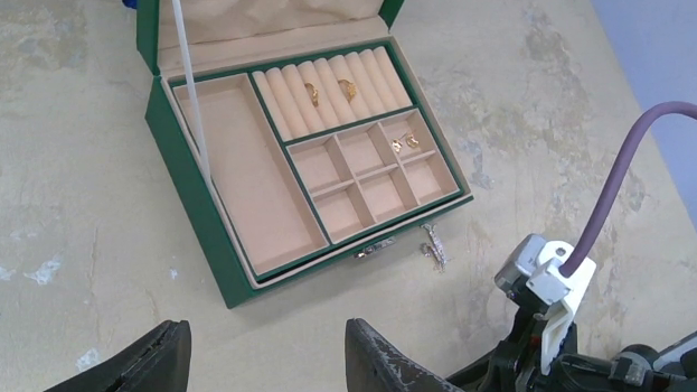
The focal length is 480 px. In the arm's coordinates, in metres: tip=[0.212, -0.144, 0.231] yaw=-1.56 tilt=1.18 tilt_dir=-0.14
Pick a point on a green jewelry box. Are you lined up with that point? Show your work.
Green jewelry box: at (328, 165)
Where the gripper would land if lowered straight down: (166, 374)
Offset right in the picture ≈ 0.109 m
Offset up in the picture ≈ 0.166 m
Picture right, in the arm's axes = (cos(yaw), sin(yaw)) = (cos(-1.56), sin(-1.56)) = (0.011, -1.000)
Picture up, in the arm's axes = (-sin(yaw), cos(yaw)) = (1.000, 0.011)
Move = offset right × picture right + offset up × picture up = 0.109 × (0.011, -1.000) + 0.166 × (1.000, 0.011) = (0.167, -0.107) m
Goal = tip + move = (0.212, -0.144) + (0.167, -0.107) = (0.379, -0.251) m
Length of the move = √(0.167² + (-0.107)²) = 0.198 m
Lined up (within 0.02 m)? 0.198 ≥ 0.02, so no
